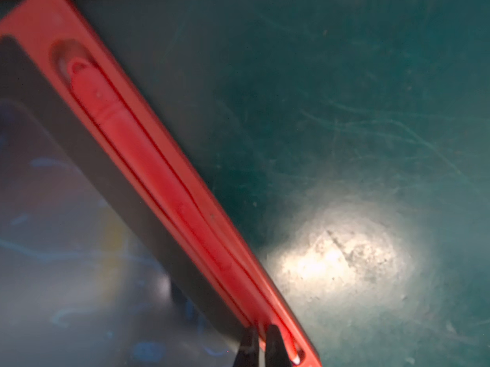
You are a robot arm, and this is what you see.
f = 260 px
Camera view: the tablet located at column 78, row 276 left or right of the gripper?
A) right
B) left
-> B
